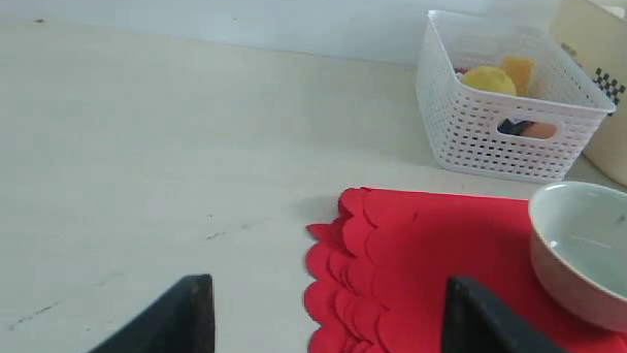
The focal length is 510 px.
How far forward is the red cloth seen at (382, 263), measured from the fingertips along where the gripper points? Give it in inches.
8.7 in.
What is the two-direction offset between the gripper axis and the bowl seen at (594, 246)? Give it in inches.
To center the bowl seen at (594, 246) on the tool axis, the gripper moves 8.1 in right and 4.7 in down.
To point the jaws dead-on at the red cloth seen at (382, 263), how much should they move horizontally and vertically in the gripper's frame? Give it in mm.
Move the gripper 37 mm right and 116 mm down.
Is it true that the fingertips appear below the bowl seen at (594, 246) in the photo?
Yes.
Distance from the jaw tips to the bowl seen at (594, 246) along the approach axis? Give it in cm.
Estimated 25.6 cm.
